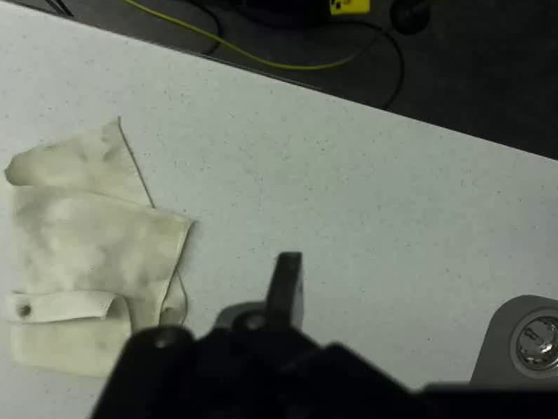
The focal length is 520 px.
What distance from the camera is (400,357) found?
0.561 metres

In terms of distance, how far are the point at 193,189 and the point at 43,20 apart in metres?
0.197

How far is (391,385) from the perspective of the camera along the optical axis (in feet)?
0.286

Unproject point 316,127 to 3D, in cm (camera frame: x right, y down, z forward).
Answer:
(3.8, -8.1, 51.2)

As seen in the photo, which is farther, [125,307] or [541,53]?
[541,53]

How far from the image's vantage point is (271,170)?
0.517 meters

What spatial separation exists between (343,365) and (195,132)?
43.8cm

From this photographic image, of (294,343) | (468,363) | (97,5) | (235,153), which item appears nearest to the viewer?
(294,343)

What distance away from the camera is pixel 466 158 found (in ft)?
1.714

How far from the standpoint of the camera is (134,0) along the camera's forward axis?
4.427ft

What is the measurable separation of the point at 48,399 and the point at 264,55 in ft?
3.405

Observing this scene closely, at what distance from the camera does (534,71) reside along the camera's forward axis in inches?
55.77

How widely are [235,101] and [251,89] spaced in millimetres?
19

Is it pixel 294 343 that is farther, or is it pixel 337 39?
pixel 337 39

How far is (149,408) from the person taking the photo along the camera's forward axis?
0.303 ft

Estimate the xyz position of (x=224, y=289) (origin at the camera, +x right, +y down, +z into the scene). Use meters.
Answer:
(-0.054, 0.081, 0.538)

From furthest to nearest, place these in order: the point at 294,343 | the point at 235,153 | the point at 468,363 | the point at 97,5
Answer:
the point at 97,5
the point at 468,363
the point at 235,153
the point at 294,343

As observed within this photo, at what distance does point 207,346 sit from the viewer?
0.117 meters

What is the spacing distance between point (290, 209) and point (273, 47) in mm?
955

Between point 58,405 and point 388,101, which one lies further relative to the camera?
point 388,101

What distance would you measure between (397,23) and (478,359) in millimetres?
514

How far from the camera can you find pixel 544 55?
4.626 feet

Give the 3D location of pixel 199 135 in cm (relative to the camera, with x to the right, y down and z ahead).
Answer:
(-7.5, -7.1, 50.9)
